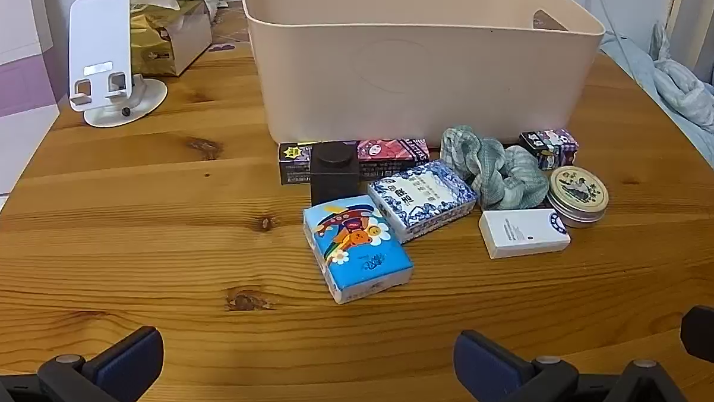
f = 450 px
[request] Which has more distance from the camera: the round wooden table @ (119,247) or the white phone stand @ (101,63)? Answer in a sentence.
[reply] Comparing the white phone stand @ (101,63) with the round wooden table @ (119,247), the object at greater depth is the white phone stand.
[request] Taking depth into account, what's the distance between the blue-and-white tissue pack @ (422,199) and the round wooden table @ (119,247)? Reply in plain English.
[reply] Straight-line distance, the blue-and-white tissue pack @ (422,199) to the round wooden table @ (119,247): 0.217 m.
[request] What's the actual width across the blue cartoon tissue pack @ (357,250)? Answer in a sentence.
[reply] Width-wise, the blue cartoon tissue pack @ (357,250) comes in at 0.052 m.
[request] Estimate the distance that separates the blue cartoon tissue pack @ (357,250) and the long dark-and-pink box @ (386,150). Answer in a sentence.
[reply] From the blue cartoon tissue pack @ (357,250) to the long dark-and-pink box @ (386,150) it is 0.098 m.
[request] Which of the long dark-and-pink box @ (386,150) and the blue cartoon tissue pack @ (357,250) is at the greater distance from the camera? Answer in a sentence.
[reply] Of the two, the long dark-and-pink box @ (386,150) and the blue cartoon tissue pack @ (357,250), the farther is the long dark-and-pink box.
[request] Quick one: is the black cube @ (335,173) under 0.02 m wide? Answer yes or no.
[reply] No
